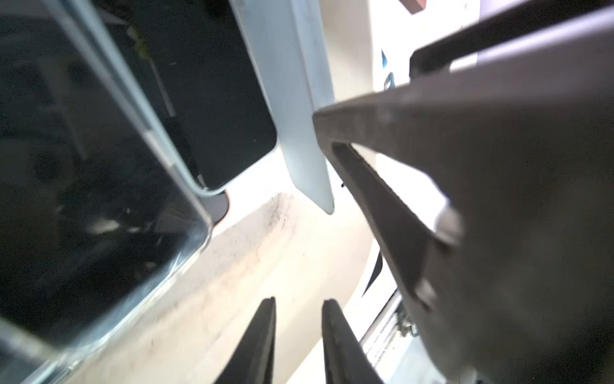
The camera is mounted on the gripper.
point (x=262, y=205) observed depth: 6.8 inches.
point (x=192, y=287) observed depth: 5.8 inches.
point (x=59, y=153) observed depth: 3.2 inches.
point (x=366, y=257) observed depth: 5.4 inches.
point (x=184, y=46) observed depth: 4.4 inches.
